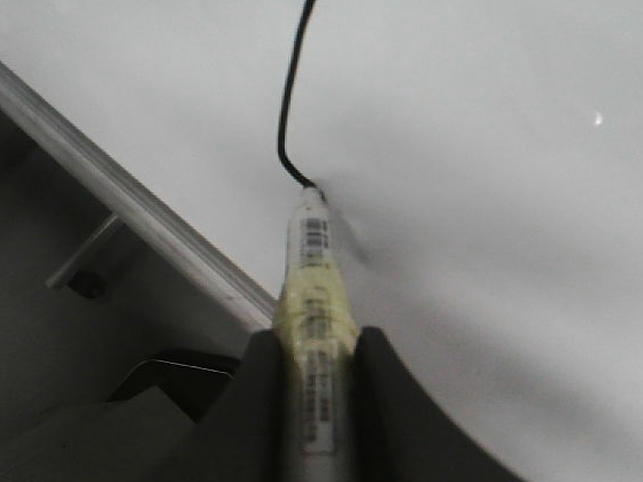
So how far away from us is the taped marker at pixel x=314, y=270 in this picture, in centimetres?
13.0 cm.
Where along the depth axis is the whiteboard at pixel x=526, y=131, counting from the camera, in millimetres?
143 mm.
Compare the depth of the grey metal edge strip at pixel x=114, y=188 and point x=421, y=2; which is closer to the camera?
Point x=421, y=2.
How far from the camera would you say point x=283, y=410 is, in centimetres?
9.7 cm.
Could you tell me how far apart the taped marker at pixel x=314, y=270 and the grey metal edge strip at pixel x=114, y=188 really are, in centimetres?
13.3 cm.
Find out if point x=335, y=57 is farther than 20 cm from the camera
No.
